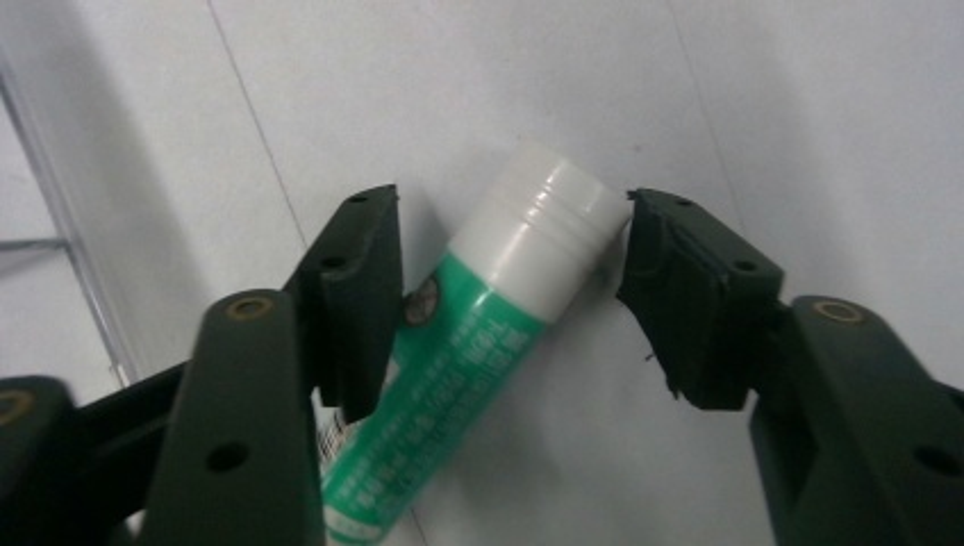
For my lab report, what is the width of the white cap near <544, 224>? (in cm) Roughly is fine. 2 centimeters
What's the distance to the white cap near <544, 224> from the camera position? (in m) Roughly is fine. 0.08 meters
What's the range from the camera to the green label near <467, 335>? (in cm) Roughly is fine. 9 centimeters
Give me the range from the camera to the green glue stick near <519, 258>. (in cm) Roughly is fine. 8 centimeters
